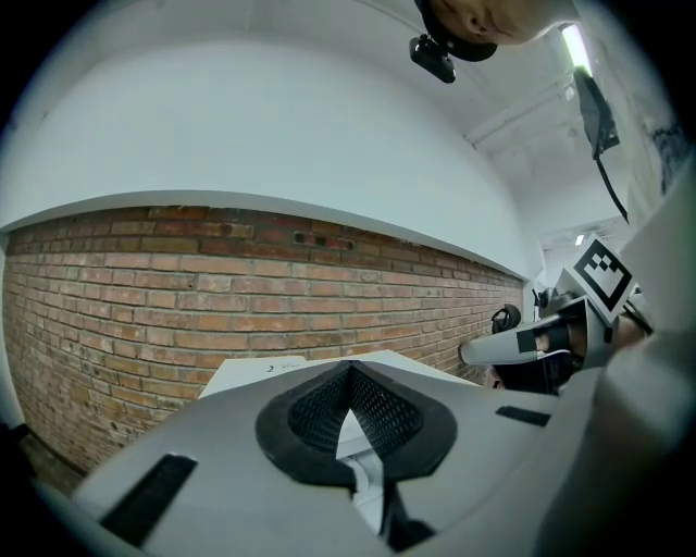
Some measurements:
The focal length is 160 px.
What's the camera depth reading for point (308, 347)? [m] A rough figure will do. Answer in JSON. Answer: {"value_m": 0.52}
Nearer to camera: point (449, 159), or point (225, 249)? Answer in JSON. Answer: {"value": "point (225, 249)"}
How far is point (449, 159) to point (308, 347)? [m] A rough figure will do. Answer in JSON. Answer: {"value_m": 1.38}
